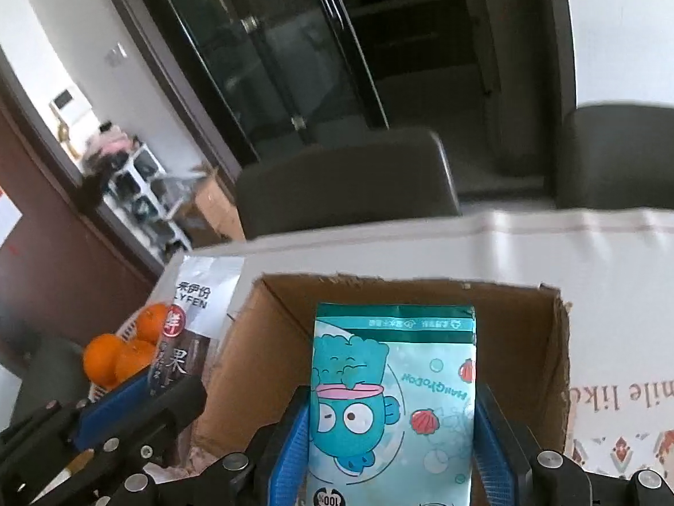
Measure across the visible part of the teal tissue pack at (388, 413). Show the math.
Actual span ≈ 5.0 cm
Endpoints: (309, 411), (473, 417)
Apparent span = √((473 - 309)² + (417 - 411)²) = 164 px
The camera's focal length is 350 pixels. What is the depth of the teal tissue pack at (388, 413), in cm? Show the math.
Depth = focal length × actual span / apparent span = 350 × 5.0 / 164 = 10.7 cm
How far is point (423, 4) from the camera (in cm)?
208.6
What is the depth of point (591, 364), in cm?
30.6
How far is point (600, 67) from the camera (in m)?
0.828
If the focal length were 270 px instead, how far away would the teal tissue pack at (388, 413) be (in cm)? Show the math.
Depth = focal length × actual span / apparent span = 270 × 5.0 / 164 = 8.2 cm
